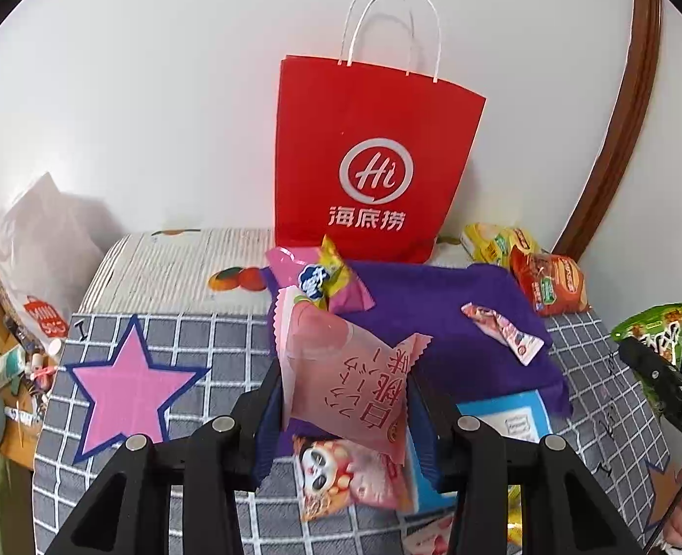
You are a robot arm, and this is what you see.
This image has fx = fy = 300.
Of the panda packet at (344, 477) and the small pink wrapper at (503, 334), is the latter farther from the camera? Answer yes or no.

Yes.

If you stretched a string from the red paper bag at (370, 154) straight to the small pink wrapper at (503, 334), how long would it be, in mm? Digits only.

276

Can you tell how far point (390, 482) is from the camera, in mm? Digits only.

195

